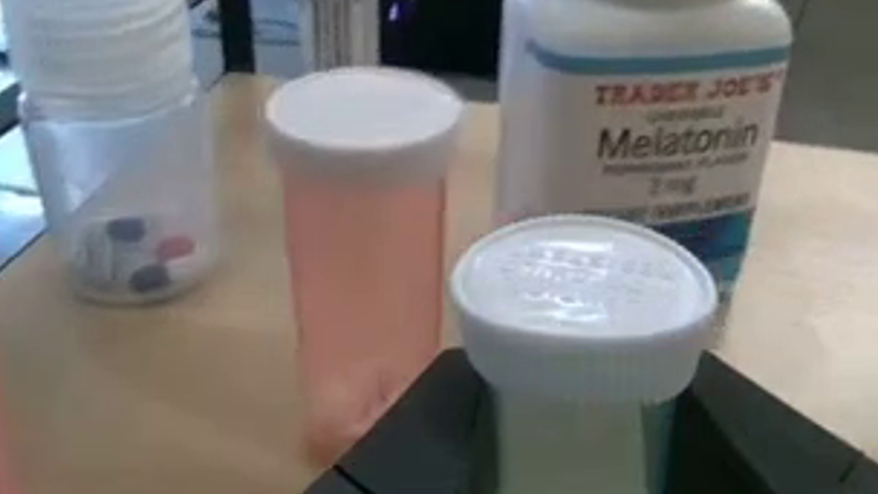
estimated width of the white cap near column 587, row 296 ... 2.5 centimetres.
the white labelled bottle near column 645, row 24 camera range ... 15.6 centimetres.
